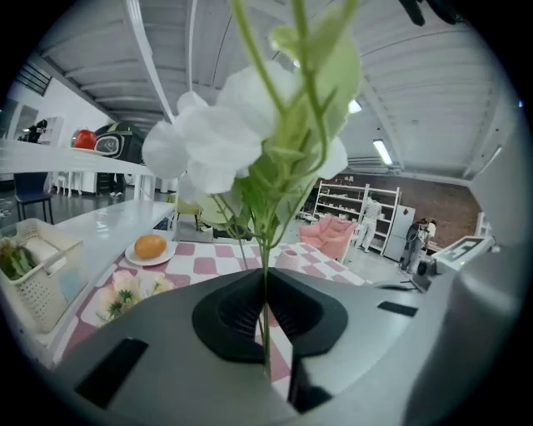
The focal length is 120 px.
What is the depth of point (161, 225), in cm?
164.2
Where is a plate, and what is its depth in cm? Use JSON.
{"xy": [169, 252], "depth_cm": 31.9}
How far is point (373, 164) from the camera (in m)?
3.212
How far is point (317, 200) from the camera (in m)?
4.945
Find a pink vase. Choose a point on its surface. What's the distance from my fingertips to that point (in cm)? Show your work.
Where the fingertips would meet: at (272, 265), depth: about 11.0 cm
Pink vase: at (287, 260), depth: about 23.9 cm
Forward = object depth - fingertip depth = 23.9 - 11.0 = 12.9 cm
Right of the fingertips: about 3.9 cm
Down from the fingertips: about 5.1 cm
Total distance = sqrt(forward^2 + right^2 + down^2) = sqrt(12.9^2 + 3.9^2 + 5.1^2) = 14.4 cm
